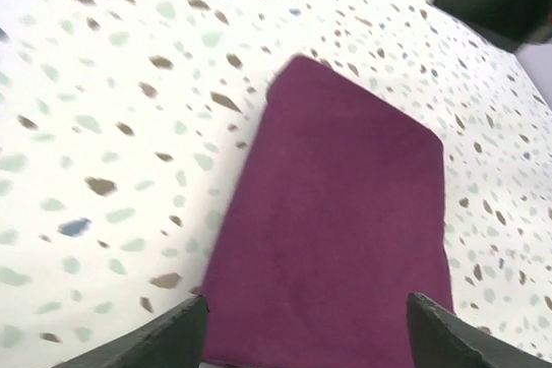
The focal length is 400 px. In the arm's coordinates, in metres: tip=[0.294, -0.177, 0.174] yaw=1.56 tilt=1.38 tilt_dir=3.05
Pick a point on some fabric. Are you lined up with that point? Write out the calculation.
Fabric: pixel (330, 233)
Going straight down, the gripper lands at: (245, 356)
Offset right in the image ≈ 0.058 m
Offset up in the image ≈ 0.099 m
Image right, in the arm's axes = (cos(yaw), sin(yaw)) = (cos(1.56), sin(1.56)) = (0.011, 1.000)
Image up, in the arm's axes = (-sin(yaw), cos(yaw)) = (-1.000, 0.011)
Move = offset right * image right + offset up * image up = 0.058 * (0.011, 1.000) + 0.099 * (-1.000, 0.011) = (-0.098, 0.059) m
Target = tip + move = (0.294, -0.177) + (-0.098, 0.059) = (0.196, -0.118) m
Length of the move = sqrt((-0.098)^2 + 0.059^2) = 0.114 m
Lined up (within 0.02 m)? 0.114 >= 0.02, so no
